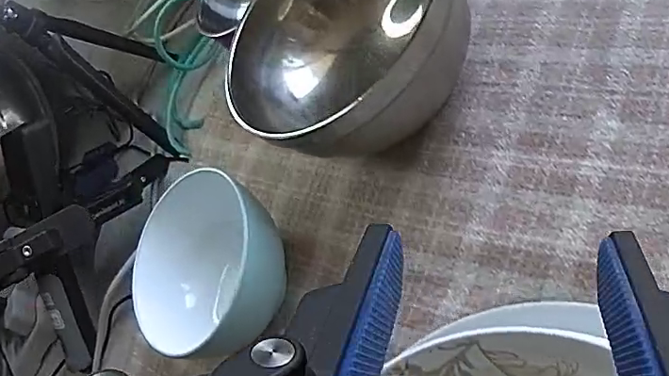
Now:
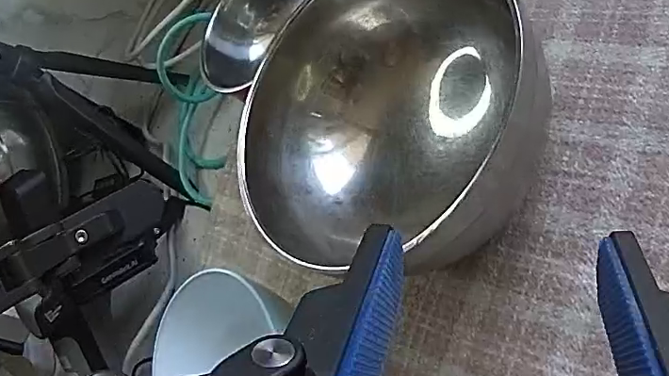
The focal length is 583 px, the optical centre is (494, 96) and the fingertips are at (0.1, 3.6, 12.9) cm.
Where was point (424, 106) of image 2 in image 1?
[376, 32]
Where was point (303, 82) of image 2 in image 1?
[285, 7]
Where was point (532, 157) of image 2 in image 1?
[455, 70]
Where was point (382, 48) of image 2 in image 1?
out of view
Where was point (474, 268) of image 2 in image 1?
[410, 161]
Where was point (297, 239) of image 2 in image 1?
[270, 127]
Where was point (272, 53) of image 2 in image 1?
out of view
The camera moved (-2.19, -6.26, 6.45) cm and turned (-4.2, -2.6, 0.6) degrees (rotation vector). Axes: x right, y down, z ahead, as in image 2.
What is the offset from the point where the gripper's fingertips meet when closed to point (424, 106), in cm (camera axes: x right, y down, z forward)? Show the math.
Same point in image 1: (376, 32)
Lens distortion: small
With the camera's turn undone = (376, 32) rotated by (4.2, 2.6, -0.6) degrees = (401, -10)
Parallax in y = -10 - 106 = -116 px
Pixels from centre = -10 - 96 = -106 px
Depth = (focal length * move down - pixels from centre * move ahead) / parallax = (583 * (-6.26) - (-106) * 6.45) / (-116) = (-3649.58 - (-683.7)) / (-116) = -2965.88 / (-116) = 25.6 cm
Right of the camera = (x - centre x) * depth / focal length = (424 - 494) * 25.6 / 583 = -3.1 cm
Down from the camera = (y - centre y) * depth / focal length = (106 - 96) * 25.6 / 583 = 0.4 cm
Offset = (right, down, depth) - fingertips = (-3.1, 0.4, 25.6) - (0.1, 3.6, 12.9) = (-3.2, -3.2, 12.7) cm
Between the fingers? no
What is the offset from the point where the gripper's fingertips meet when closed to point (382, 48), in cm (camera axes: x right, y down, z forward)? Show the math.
Same point in image 1: out of view, so can't triangulate
Depth by eye ≈ 26.4 cm
Right of the camera = (x - centre x) * depth / focal length = (382 - 494) * 26.4 / 583 = -5.1 cm
Down from the camera = (y - centre y) * depth / focal length = (48 - 96) * 26.4 / 583 = -2.2 cm
Offset = (right, down, depth) - fingertips = (-5.1, -2.2, 26.4) - (0.1, 3.6, 12.9) = (-5.2, -5.8, 13.5) cm
Between the fingers? no
